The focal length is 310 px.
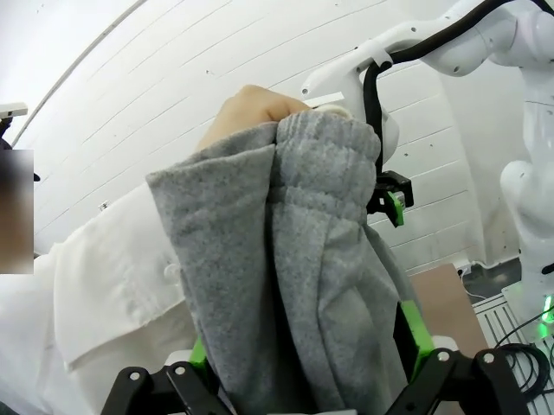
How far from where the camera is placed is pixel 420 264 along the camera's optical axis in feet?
6.001

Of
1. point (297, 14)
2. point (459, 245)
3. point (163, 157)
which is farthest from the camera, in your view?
point (163, 157)

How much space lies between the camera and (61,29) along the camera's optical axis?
5.580 feet

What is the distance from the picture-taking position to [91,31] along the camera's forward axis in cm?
167.2

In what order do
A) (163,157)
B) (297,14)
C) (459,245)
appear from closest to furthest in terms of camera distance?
(297,14) → (459,245) → (163,157)

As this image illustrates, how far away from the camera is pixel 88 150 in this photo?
6.715 feet

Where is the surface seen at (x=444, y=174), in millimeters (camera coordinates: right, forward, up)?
(954, 1586, 211)

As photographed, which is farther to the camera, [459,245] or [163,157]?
[163,157]

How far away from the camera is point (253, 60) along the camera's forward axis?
1607 mm

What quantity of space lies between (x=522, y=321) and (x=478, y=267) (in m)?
1.242

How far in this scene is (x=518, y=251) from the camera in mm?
1546

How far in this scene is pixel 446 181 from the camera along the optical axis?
159.8 centimetres

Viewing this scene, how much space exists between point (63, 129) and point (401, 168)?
244.4 centimetres

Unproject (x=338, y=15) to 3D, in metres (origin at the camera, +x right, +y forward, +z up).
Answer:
(0.335, 1.427, 1.053)

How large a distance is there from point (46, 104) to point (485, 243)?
3383mm

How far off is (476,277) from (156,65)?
2342 millimetres

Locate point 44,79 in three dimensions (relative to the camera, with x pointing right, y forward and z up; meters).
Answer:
(-1.881, 1.889, 1.080)

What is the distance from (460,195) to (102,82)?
2415 millimetres

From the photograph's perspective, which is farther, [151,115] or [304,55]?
[151,115]

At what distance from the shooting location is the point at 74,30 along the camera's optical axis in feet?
5.535

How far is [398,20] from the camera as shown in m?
1.366

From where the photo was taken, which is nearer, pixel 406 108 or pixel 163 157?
pixel 406 108

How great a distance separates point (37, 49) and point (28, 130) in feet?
2.407
